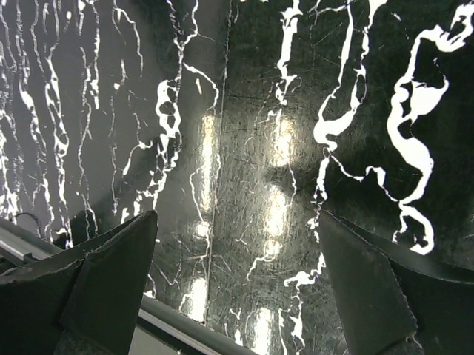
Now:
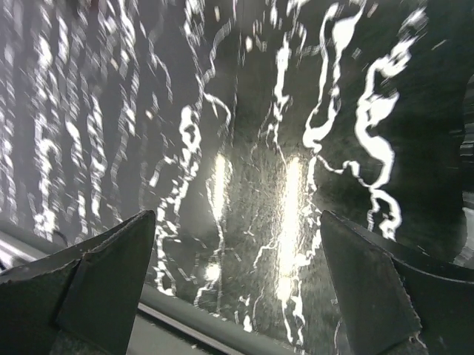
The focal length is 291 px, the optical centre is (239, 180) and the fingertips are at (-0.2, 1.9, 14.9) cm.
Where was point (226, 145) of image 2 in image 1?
[213, 132]
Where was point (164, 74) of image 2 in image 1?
[134, 35]
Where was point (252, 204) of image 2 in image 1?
[245, 208]
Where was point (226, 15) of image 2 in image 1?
out of view
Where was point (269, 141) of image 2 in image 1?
[268, 132]
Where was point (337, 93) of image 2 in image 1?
[363, 75]
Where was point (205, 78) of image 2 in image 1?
[186, 44]
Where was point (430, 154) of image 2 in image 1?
out of view
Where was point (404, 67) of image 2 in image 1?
[463, 44]
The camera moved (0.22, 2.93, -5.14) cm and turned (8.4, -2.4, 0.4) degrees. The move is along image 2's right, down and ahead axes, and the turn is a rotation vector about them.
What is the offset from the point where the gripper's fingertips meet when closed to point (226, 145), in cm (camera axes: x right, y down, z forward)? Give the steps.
Same point in image 1: (213, 132)
Lens distortion: small
Corrected for the turn = (213, 132) rotated by (-8.4, 2.4, -0.4) degrees = (225, 175)
Shift in y = 175 - 145 = 30 px
Pixels from centre = 175 - 180 = -5 px
Depth = (focal length * move down - pixels from centre * move ahead) / shift = (291 * 2.93 - (-5) * (-5.14)) / 30 = (852.63 - 25.7) / 30 = 826.93 / 30 = 27.6 cm
Right of the camera = (x - centre x) * depth / focal length = (226 - 239) * 27.6 / 291 = -1.2 cm
Down from the camera = (y - centre y) * depth / focal length = (145 - 180) * 27.6 / 291 = -3.3 cm
From the fingertips = (right, down, depth) - fingertips = (-1.2, -3.3, 27.6) - (-0.2, 1.9, 14.9) = (-1.0, -5.2, 12.7) cm
Between the fingers? no
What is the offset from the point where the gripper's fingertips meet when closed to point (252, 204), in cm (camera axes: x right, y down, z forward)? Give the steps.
Same point in image 1: (245, 208)
Lens distortion: small
Corrected for the turn = (245, 208) rotated by (-8.4, 2.4, -0.4) degrees = (258, 252)
Shift in y = 252 - 204 = 48 px
Pixels from centre = 252 - 180 = 72 px
Depth = (focal length * move down - pixels from centre * move ahead) / shift = (291 * 2.93 - 72 * (-5.14)) / 48 = (852.63 - (-370.08)) / 48 = 1222.71 / 48 = 25.5 cm
Right of the camera = (x - centre x) * depth / focal length = (252 - 239) * 25.5 / 291 = 1.1 cm
Down from the camera = (y - centre y) * depth / focal length = (204 - 180) * 25.5 / 291 = 2.1 cm
From the fingertips = (right, down, depth) - fingertips = (1.1, 2.1, 25.5) - (-0.2, 1.9, 14.9) = (1.3, 0.2, 10.6) cm
Between the fingers? no
